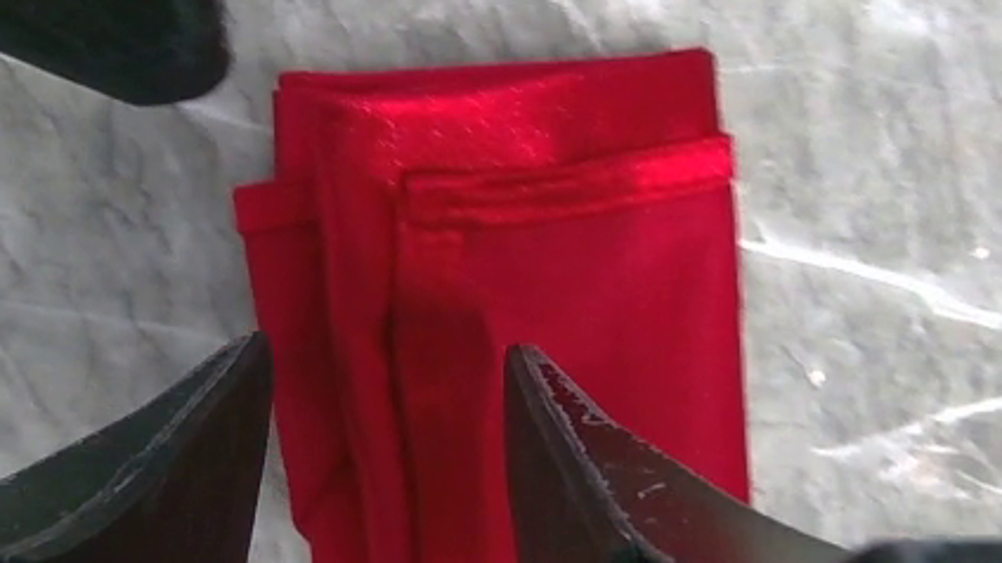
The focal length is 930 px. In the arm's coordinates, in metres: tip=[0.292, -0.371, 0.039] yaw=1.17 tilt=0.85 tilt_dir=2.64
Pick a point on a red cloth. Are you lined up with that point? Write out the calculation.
Red cloth: at (450, 216)
Where the gripper would land, going straight down: (383, 362)
Error right in the image ~ 0.010 m
Error up in the image ~ 0.025 m
Image right, in the arm's axes = (cos(yaw), sin(yaw)) = (cos(1.17), sin(1.17)) = (0.390, 0.921)
Image up, in the arm's axes = (-sin(yaw), cos(yaw)) = (-0.921, 0.390)
Move = error right * image right + error up * image up = 0.010 * (0.390, 0.921) + 0.025 * (-0.921, 0.390) = (-0.019, 0.019) m
New position = tip + move = (0.292, -0.371) + (-0.019, 0.019) = (0.273, -0.352) m
Length of the move = sqrt((-0.019)**2 + 0.019**2) = 0.027 m
Lined up (within 0.02 m)? 0.027 >= 0.02, so no
